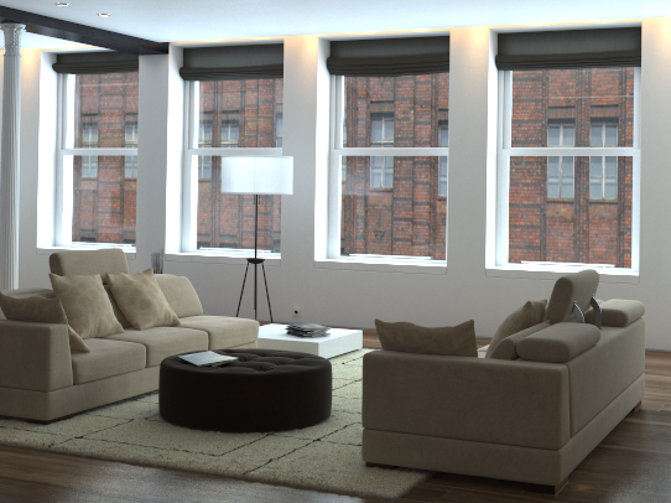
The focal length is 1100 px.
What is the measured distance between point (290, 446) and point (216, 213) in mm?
6554

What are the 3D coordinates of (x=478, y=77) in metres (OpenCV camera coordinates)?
(1.39, -1.70, 10.63)

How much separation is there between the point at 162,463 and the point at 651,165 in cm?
606

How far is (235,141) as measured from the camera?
12193 millimetres

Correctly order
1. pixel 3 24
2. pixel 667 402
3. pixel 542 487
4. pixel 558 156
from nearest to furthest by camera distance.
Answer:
pixel 542 487 → pixel 667 402 → pixel 3 24 → pixel 558 156

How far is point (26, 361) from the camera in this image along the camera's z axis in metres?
6.44

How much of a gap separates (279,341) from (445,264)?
9.08 feet

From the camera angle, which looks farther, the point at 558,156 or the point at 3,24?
the point at 558,156

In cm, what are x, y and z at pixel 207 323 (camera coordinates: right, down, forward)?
(-96, 54, 826)

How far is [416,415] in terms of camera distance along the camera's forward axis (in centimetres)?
545

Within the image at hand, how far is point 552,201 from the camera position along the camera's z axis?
10.7m

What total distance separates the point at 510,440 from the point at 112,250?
3904 mm

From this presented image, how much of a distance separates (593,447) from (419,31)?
19.5ft

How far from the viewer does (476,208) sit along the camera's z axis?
1070 centimetres

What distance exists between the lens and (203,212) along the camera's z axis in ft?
40.6

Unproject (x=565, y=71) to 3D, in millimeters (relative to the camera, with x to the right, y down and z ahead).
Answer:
(2244, -1760, 10648)

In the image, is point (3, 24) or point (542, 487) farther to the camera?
point (3, 24)

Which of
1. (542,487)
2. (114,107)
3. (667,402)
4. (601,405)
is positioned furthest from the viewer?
(114,107)

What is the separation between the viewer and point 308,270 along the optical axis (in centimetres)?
1147

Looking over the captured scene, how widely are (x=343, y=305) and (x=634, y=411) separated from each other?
4.54 metres

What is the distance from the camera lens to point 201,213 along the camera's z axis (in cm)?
1238

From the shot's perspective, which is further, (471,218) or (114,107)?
(114,107)

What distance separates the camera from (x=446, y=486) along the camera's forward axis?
5336 millimetres
